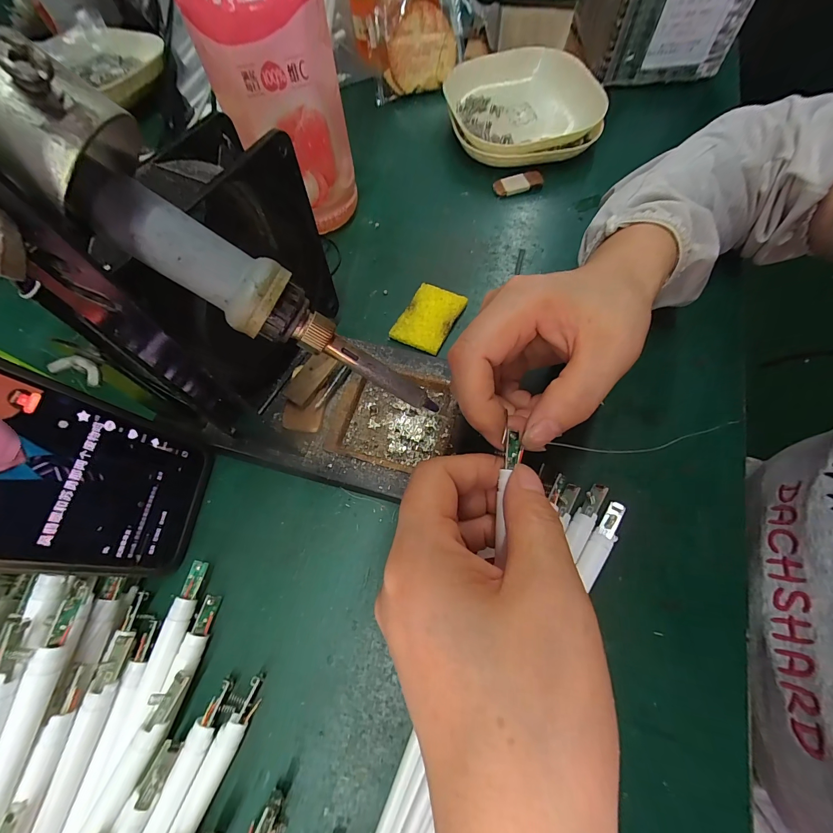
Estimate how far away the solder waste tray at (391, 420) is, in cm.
23.6
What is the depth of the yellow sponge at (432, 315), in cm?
27.6
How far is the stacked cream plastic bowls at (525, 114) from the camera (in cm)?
35.8
